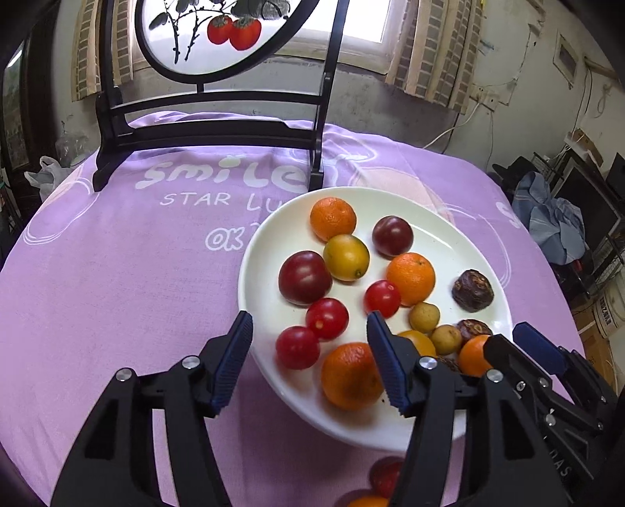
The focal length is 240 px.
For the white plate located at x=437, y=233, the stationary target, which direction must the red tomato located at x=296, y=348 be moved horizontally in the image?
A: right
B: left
A
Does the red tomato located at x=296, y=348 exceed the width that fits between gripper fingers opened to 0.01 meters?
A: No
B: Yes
B
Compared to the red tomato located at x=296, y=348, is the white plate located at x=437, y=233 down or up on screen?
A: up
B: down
A
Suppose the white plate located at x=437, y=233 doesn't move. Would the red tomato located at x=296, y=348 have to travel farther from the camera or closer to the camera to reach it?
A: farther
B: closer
A
